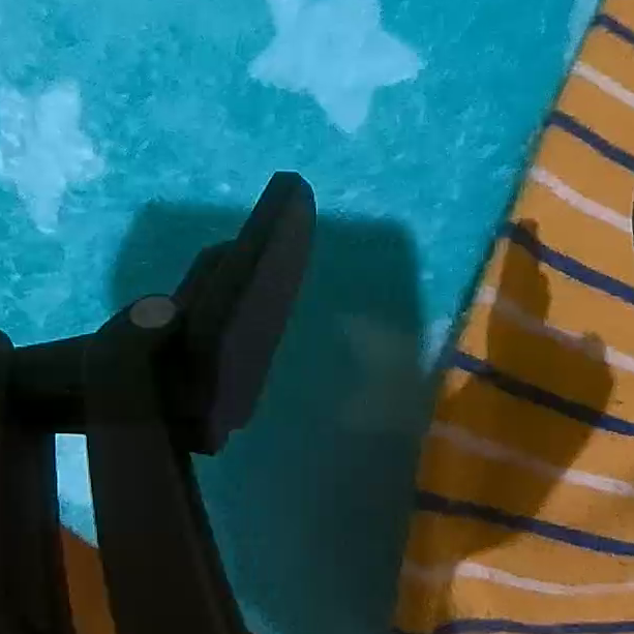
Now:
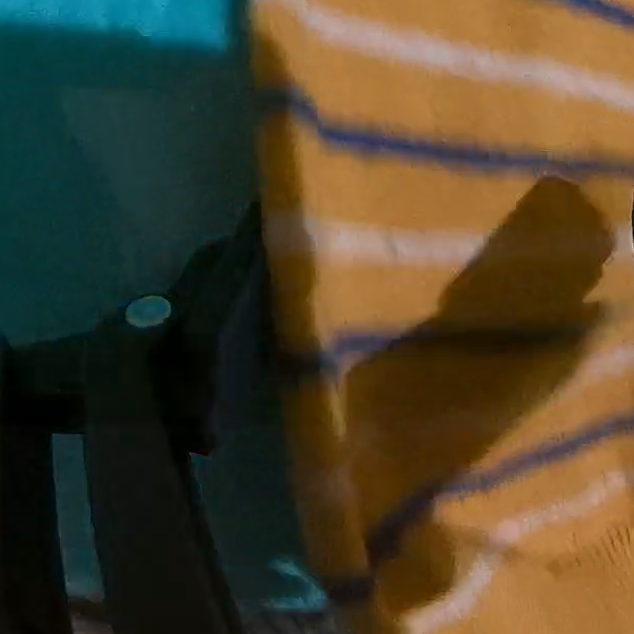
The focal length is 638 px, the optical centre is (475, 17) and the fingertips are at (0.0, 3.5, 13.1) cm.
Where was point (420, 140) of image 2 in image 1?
[568, 407]
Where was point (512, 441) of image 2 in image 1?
[568, 611]
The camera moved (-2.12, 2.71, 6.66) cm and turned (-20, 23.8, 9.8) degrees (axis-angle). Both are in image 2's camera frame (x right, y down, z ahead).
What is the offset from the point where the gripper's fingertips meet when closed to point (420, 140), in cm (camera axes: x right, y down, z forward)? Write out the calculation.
Same point in image 1: (568, 407)
Lens distortion: too large to triangulate
Estimated depth ≈ 12.5 cm
Right of the camera = (x - centre x) · depth / focal length = (420 - 475) · 12.5 / 638 = -1.1 cm
Down from the camera = (y - centre y) · depth / focal length = (140 - 17) · 12.5 / 638 = 2.4 cm
From the fingertips = (right, down, depth) - fingertips = (-1.1, 2.4, 12.5) - (0.0, 3.5, 13.1) = (-1.1, -1.1, -0.6) cm
Is that point where the fingertips would close? maybe
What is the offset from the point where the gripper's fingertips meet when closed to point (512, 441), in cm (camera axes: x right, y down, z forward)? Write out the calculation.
Same point in image 1: (568, 611)
Lens distortion: too large to triangulate
Estimated depth ≈ 12.3 cm
Right of the camera ≈ 0.8 cm
Down from the camera ≈ 9.7 cm
From the fingertips = (right, down, depth) - fingertips = (0.8, 9.7, 12.3) - (0.0, 3.5, 13.1) = (0.8, 6.2, -0.8) cm
Is that point where the fingertips would close? no
